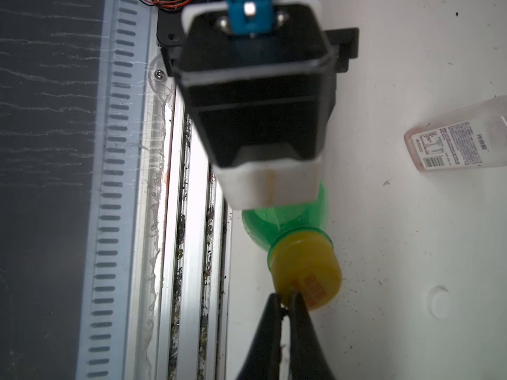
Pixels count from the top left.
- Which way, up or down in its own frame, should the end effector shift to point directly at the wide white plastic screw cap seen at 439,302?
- The gripper should go down.
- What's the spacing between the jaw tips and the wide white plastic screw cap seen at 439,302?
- Estimated at 35.2 cm.
